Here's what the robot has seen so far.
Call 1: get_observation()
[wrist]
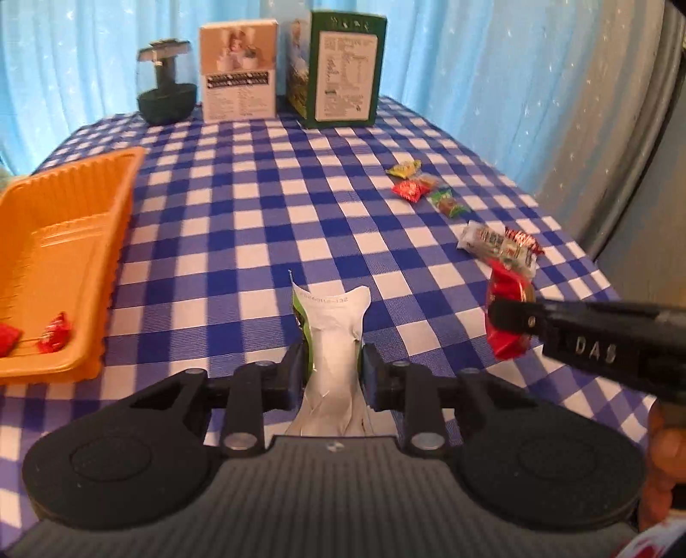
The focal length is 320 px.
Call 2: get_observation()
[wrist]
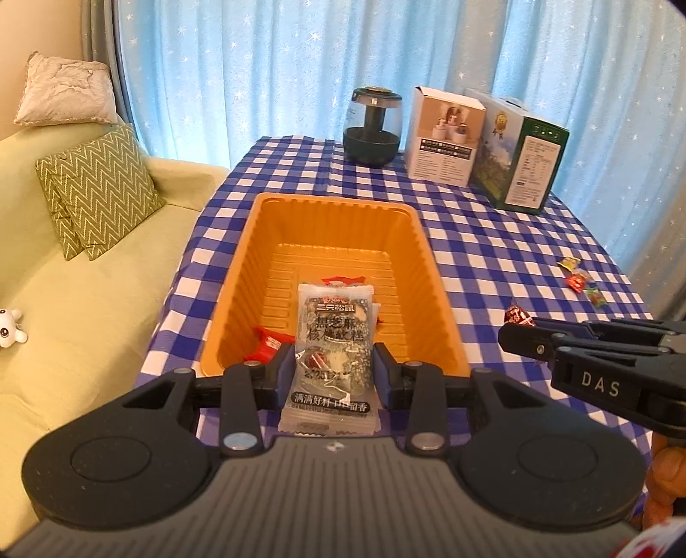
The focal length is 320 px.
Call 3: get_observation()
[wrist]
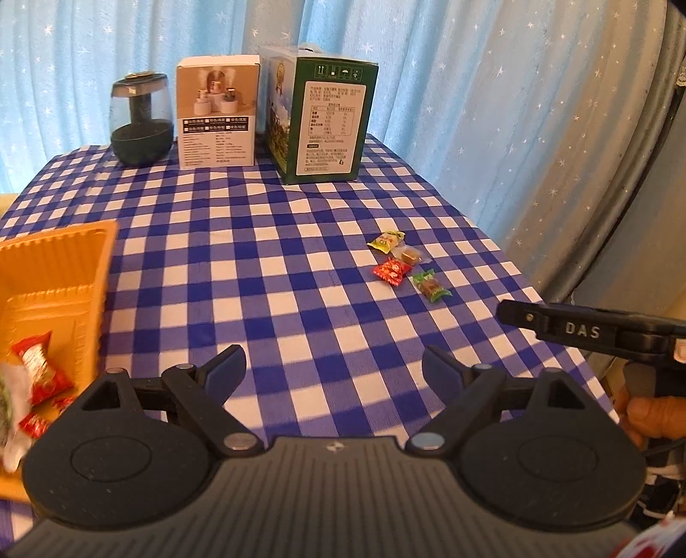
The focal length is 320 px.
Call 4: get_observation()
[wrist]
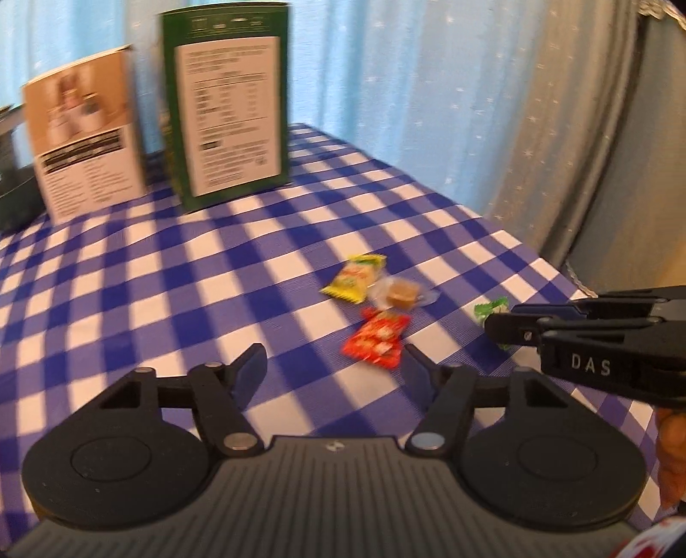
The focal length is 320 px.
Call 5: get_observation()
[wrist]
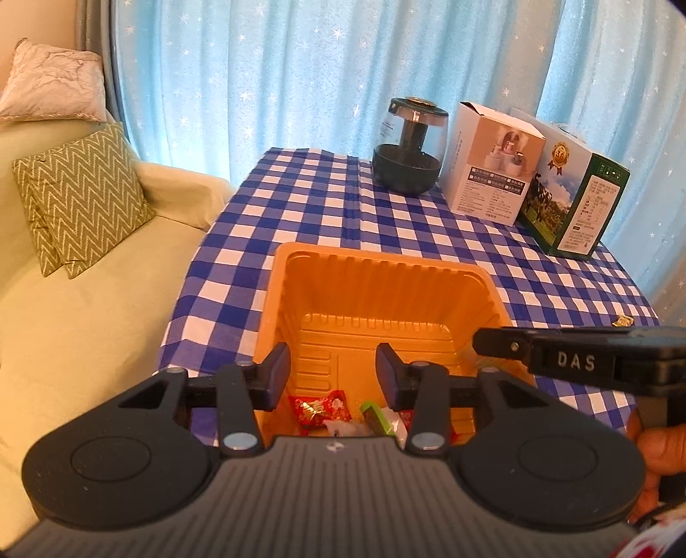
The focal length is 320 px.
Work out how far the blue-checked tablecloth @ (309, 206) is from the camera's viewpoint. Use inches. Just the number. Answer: 18.6
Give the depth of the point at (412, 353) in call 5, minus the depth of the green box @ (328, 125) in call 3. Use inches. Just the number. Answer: -5.7
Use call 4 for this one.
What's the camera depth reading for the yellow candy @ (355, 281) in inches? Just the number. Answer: 9.1
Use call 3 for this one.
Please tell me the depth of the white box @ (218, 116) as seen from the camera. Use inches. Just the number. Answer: 17.7
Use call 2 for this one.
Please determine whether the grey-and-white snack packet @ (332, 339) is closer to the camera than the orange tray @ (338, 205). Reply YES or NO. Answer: YES
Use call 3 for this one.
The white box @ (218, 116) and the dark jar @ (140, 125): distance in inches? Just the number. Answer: 6.2
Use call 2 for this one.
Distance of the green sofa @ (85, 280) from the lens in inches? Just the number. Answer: 30.6
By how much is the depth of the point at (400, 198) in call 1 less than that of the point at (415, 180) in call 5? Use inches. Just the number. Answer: 6.3
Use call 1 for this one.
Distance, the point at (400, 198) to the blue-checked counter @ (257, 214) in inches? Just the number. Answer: 6.6
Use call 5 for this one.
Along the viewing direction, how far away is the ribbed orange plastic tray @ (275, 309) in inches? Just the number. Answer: 9.1
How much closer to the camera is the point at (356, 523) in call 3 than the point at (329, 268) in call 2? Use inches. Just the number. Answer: 14.7
